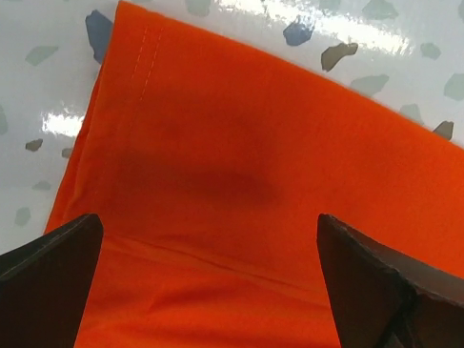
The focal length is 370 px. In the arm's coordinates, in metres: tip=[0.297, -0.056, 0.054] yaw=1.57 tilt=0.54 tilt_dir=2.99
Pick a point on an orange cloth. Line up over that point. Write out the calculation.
Orange cloth: pixel (214, 150)
Going straight down, the gripper lands at: (203, 186)
Offset right in the picture ≈ 0.006 m
Offset up in the picture ≈ 0.019 m
Picture right, in the arm's axes = (cos(yaw), sin(yaw)) = (cos(1.57), sin(1.57)) = (0.001, 1.000)
Picture up, in the arm's axes = (-sin(yaw), cos(yaw)) = (-1.000, 0.001)
Move = offset right × picture right + offset up × picture up = 0.006 × (0.001, 1.000) + 0.019 × (-1.000, 0.001) = (-0.019, 0.006) m
New position = tip + move = (0.297, -0.056) + (-0.019, 0.006) = (0.278, -0.050) m
Length of the move = √((-0.019)² + 0.006²) = 0.01992 m
Already lined up (within 0.02 m)? 0.01992 < 0.02, so yes
